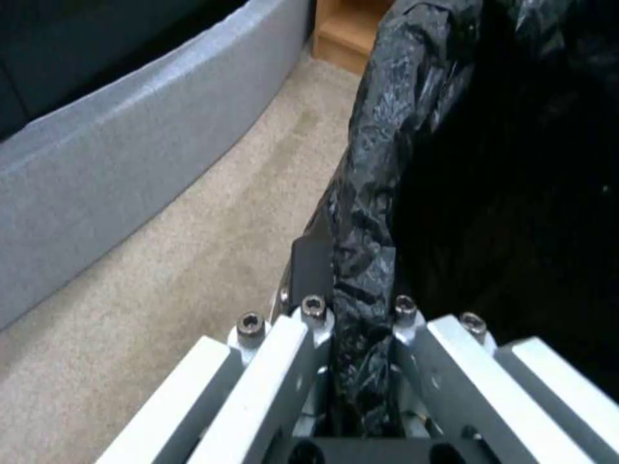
Depth reading at the spot at pixel (68,98), in m? 0.420 m
How far does the spot at pixel (68,98) sit from the spot at pixel (287,178), in m? 0.372 m
Is it the case that the spot at pixel (170,194) lies farther from the camera than the spot at pixel (109,392)? Write 1 for yes and 0 for no. 1
In this picture, how far from the camera is the spot at pixel (46,273), in m? 0.446 m
If I'm looking through this camera, how far away is the spot at pixel (234,242), in m? 0.562 m
